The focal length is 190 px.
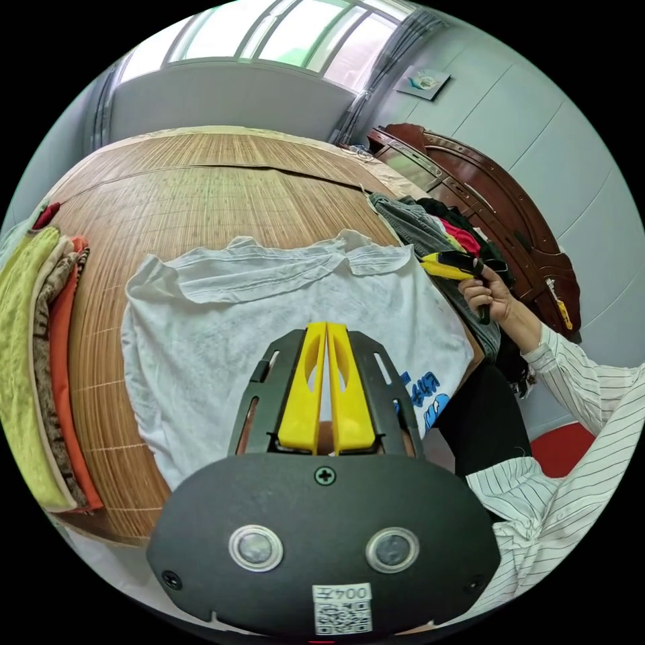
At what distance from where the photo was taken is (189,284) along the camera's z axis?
29.1 cm

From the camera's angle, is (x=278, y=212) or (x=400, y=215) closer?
(x=278, y=212)

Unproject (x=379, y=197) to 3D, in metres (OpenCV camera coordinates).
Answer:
(0.289, -0.677, 0.821)

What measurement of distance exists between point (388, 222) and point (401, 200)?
327 mm

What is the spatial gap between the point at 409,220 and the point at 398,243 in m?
0.139

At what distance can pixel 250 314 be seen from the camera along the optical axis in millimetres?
332

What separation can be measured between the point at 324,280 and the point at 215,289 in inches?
9.76

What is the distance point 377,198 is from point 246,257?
81.0cm

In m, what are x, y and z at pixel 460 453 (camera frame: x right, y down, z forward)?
(0.547, 0.499, 0.544)

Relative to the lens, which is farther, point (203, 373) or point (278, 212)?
point (278, 212)

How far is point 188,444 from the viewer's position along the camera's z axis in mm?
183

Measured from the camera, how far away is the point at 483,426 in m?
0.510

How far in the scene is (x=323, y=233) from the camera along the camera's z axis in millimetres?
567

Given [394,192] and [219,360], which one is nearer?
[219,360]

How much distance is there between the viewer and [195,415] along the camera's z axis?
8.33 inches

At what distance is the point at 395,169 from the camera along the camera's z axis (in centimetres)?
170.7

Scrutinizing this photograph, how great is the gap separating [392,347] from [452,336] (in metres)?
0.294

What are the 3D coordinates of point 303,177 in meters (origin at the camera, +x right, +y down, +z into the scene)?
(-0.102, -0.743, 0.757)

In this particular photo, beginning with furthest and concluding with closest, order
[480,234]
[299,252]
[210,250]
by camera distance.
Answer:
[480,234]
[299,252]
[210,250]

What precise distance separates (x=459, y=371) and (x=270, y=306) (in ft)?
1.841

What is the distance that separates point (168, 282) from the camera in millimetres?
244

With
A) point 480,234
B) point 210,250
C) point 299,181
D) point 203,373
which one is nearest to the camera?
point 203,373

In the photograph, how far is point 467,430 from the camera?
56.8cm
